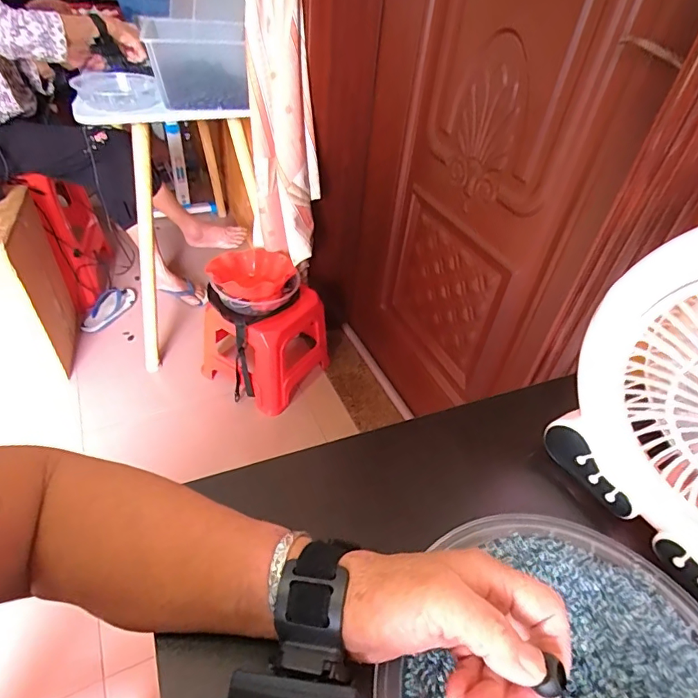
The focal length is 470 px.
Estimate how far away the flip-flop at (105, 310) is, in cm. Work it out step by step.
Opposite edges: (81, 330), (132, 289)
Real size ≈ 23.0 cm
Size in pixels = sqrt((132 - 81)^2 + (330 - 289)^2) = 65 px
Distance from the camera = focal length * real size / size in pixels = 470 * 23.0 / 65 = 166.3 cm
